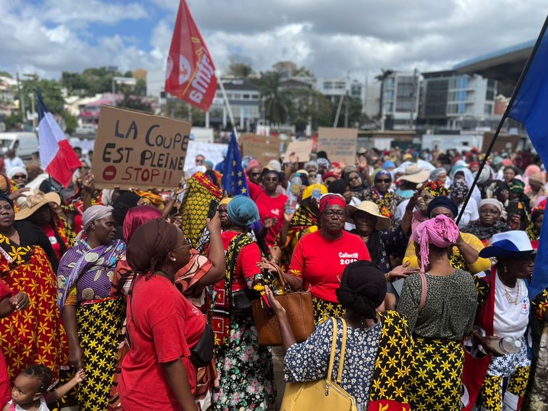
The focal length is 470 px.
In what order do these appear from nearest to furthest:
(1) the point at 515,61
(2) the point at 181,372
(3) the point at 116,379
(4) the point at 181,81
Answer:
(2) the point at 181,372 → (3) the point at 116,379 → (4) the point at 181,81 → (1) the point at 515,61

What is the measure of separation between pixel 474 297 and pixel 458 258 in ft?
2.39

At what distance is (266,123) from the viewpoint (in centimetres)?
7713

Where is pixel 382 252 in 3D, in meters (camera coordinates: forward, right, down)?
(4.40, 1.02, 0.44)

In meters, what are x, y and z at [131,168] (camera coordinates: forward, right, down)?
(5.32, -1.61, -0.42)

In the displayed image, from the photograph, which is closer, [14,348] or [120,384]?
[120,384]

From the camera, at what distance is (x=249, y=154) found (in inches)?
468

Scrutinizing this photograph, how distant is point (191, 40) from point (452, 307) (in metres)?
6.58

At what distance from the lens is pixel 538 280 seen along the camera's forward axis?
268 cm

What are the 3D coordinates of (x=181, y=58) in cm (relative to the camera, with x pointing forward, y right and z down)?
(783, -154, -245)

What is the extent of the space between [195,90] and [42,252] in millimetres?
5219

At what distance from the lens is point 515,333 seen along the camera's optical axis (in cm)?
305

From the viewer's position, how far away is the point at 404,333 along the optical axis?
235 cm

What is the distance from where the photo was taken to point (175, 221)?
5.40 metres

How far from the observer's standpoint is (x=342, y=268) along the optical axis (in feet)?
11.3

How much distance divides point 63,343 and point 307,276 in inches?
70.6

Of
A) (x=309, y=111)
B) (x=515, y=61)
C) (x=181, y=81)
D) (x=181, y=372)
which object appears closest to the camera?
(x=181, y=372)

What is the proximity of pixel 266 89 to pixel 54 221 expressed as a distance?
72.2m

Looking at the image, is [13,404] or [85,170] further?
[85,170]

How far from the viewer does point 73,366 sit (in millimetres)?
3169

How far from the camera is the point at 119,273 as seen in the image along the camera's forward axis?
284 centimetres

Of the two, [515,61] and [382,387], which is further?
[515,61]

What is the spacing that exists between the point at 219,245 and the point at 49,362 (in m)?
1.42
